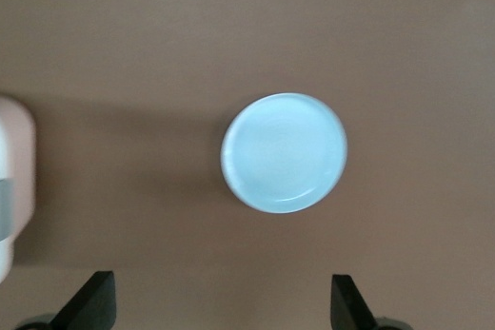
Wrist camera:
Which way should I jog the tool to line it up with the light blue plate at (283, 149), left or right?
right
How much reach is still needed along the approach axis to get level with the light blue plate at (283, 149) (cm)? Leave out the unit.
40.3
